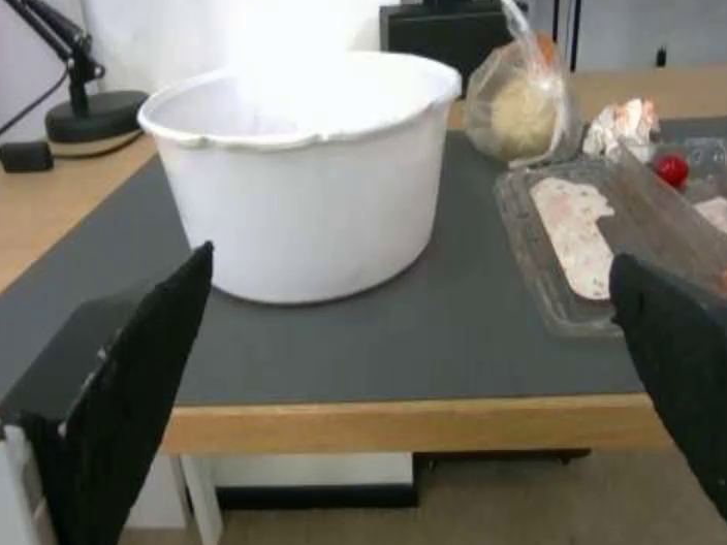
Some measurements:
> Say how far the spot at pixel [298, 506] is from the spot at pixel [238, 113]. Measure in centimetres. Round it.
98 cm
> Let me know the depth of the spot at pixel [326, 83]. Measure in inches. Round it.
18 in
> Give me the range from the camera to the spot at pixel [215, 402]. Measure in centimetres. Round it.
27 cm
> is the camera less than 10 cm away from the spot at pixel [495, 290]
Nope
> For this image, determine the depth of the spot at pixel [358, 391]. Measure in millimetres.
267 mm
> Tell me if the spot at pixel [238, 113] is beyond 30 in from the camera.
Nope
